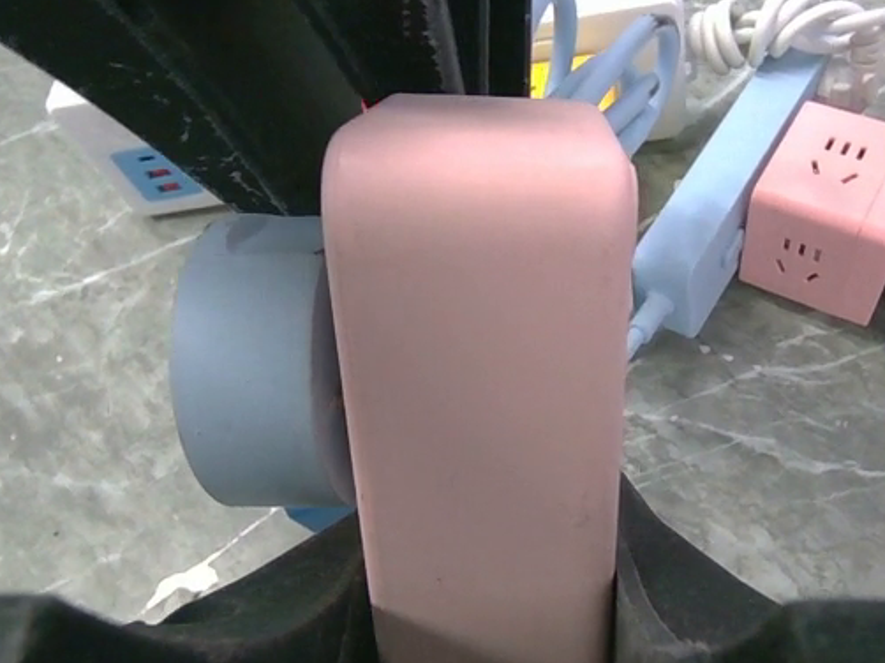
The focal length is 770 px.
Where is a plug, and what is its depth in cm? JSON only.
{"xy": [845, 182], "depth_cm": 29.5}
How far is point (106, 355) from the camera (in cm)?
39.0
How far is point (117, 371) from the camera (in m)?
0.384
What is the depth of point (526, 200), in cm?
6.5
